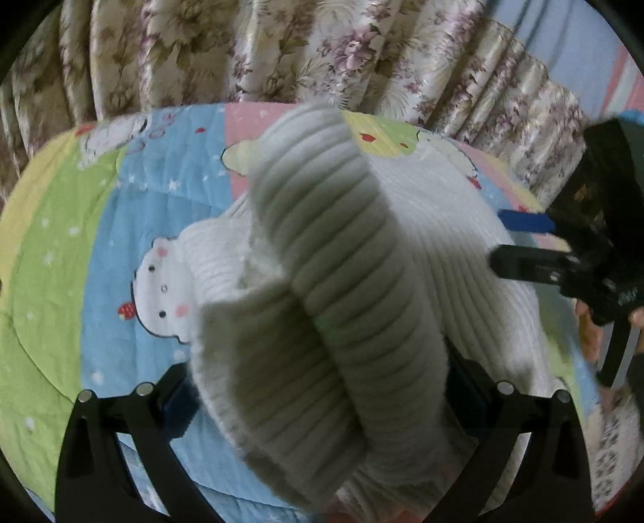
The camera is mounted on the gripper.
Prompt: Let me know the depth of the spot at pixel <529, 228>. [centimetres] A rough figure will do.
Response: about 16 cm

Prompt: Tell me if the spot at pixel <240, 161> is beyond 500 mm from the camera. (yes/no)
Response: no

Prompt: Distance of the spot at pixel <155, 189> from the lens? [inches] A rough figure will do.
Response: about 7 in

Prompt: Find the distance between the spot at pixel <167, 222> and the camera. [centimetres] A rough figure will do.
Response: about 15 cm

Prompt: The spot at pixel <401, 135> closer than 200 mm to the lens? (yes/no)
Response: no

